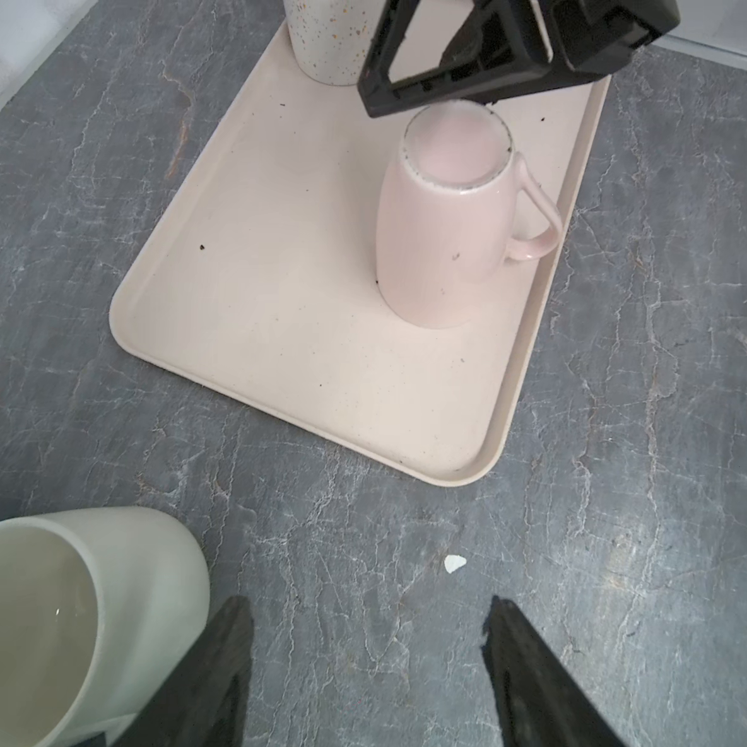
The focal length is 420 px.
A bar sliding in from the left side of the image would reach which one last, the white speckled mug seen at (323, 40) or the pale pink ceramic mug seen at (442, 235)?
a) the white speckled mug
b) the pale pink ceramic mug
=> b
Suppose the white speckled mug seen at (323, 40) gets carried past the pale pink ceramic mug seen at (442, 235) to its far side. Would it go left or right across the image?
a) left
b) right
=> b
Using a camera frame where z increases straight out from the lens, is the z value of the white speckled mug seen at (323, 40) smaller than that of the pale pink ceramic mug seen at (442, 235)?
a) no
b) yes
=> a
